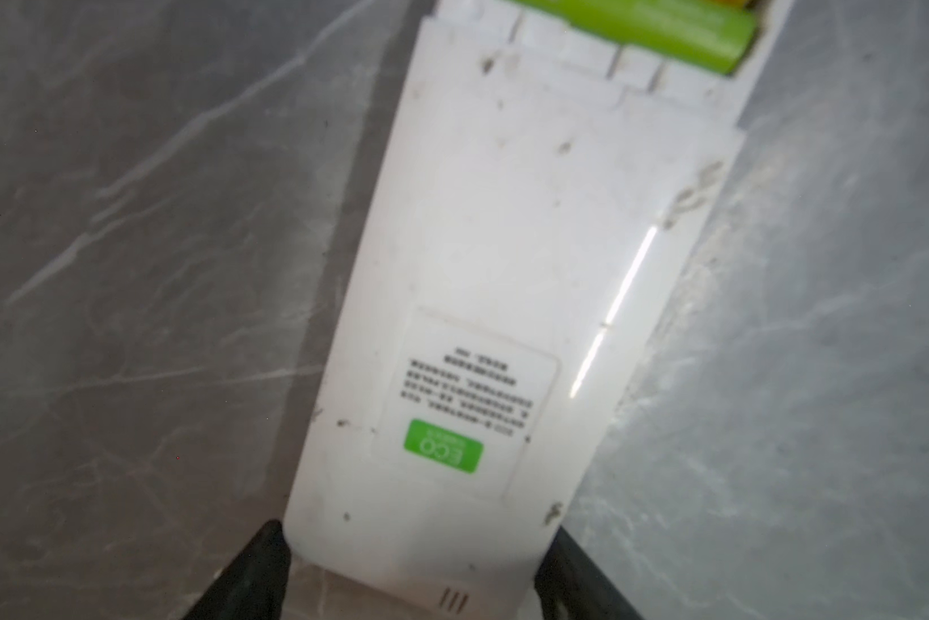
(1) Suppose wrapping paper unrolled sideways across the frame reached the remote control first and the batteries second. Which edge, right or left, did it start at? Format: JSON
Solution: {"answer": "left"}
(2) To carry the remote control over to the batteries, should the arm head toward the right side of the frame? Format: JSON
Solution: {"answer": "yes"}
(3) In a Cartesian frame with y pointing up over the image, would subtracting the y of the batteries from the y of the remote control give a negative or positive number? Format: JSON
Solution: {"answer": "negative"}
